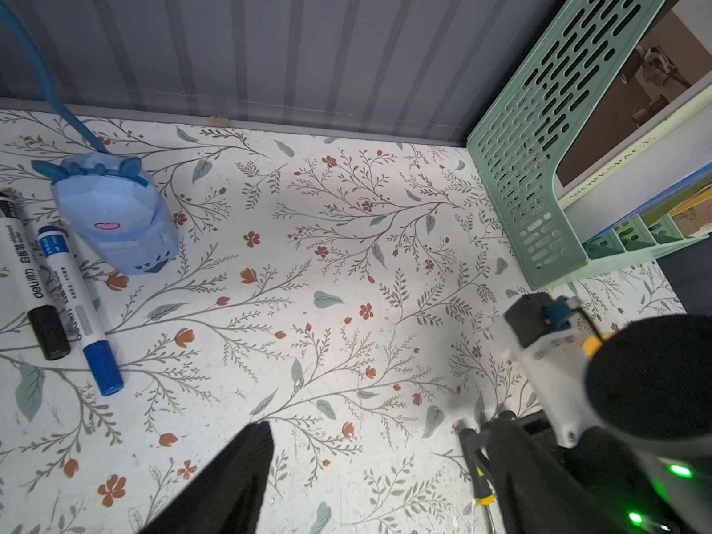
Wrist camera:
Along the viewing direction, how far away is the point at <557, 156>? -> 34.3 centimeters.
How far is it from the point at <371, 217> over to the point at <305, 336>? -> 15.9 centimeters.
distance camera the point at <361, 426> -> 27.5 centimeters.
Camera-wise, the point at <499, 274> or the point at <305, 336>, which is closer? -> The point at <305, 336>.
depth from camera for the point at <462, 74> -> 39.8 centimeters.
